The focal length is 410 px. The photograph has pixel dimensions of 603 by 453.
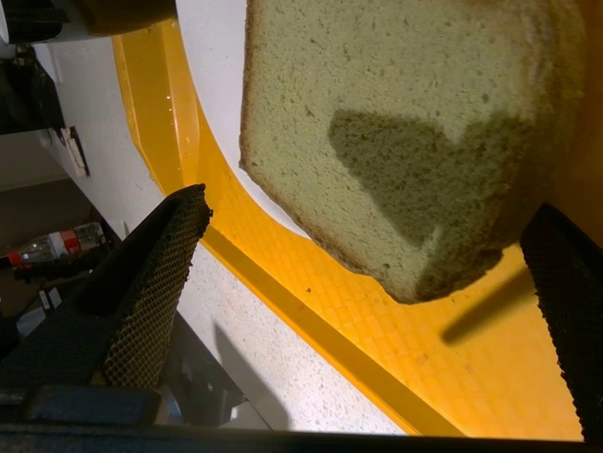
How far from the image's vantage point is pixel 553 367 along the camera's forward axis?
131 millimetres

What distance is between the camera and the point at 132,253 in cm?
9.7

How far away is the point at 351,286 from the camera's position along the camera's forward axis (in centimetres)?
20.8

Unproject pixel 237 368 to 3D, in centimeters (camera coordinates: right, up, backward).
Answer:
(-6.2, -14.0, -40.0)

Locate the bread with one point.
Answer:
[396,125]

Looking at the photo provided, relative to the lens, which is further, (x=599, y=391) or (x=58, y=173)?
(x=58, y=173)

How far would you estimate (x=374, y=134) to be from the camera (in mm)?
124

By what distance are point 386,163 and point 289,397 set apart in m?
0.252

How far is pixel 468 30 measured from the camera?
90 millimetres

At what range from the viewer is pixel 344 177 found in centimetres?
14.0

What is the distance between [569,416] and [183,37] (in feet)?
0.825

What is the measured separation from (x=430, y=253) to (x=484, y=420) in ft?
0.315

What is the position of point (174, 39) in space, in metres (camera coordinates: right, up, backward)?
(-0.089, 0.131, -0.289)

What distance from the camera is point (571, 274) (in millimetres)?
93

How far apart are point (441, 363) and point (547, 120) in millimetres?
122

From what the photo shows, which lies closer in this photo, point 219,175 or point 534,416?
point 534,416

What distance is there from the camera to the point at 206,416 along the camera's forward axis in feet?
1.911

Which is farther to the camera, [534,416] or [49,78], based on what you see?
[49,78]
